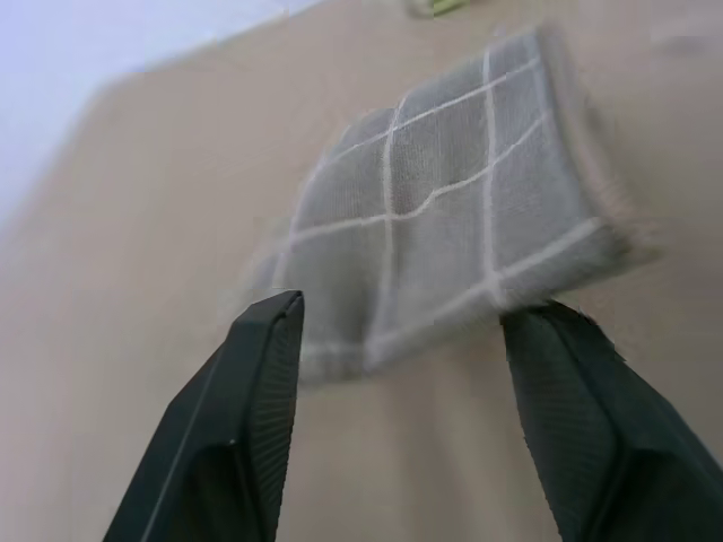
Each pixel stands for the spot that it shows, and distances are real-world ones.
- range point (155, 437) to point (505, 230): 7.3 centimetres
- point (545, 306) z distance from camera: 8.0 centimetres
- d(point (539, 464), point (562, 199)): 5.0 centimetres
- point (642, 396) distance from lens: 6.3 centimetres
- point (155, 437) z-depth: 6.3 centimetres
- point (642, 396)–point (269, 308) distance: 6.2 centimetres
